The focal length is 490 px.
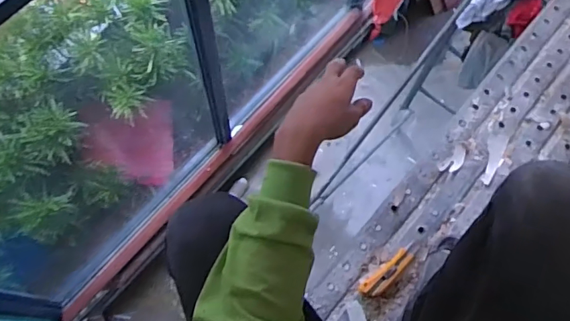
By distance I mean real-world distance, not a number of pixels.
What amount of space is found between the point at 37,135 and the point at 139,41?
66.8 cm

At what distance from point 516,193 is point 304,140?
0.243 metres

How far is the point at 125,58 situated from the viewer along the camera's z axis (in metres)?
2.363

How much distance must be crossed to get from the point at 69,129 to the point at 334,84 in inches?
79.16

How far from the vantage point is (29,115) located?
2.248 m

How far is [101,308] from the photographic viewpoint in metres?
2.364

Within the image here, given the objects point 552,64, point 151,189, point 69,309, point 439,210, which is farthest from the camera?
point 151,189

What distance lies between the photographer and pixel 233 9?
261.4cm

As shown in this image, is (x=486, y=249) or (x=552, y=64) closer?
(x=486, y=249)

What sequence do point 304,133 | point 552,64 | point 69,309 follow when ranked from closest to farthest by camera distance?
point 304,133 < point 552,64 < point 69,309

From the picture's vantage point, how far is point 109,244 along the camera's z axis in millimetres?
2426

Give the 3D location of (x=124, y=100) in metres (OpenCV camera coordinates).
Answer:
(-0.775, -0.290, 2.353)

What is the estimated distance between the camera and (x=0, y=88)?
7.398ft

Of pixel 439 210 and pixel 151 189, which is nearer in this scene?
pixel 439 210

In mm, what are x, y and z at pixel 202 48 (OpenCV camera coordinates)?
(-294, -397, 1732)

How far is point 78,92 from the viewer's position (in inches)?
94.13

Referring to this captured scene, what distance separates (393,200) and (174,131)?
185.9 centimetres

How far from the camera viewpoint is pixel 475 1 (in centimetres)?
166.0

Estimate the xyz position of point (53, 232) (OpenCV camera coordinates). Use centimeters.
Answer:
(-115.0, 35.8, 242.1)

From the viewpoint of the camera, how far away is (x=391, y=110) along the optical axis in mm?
2651

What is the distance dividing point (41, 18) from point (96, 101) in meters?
0.457

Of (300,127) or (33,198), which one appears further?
(33,198)

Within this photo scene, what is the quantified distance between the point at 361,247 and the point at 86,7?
84.27 inches
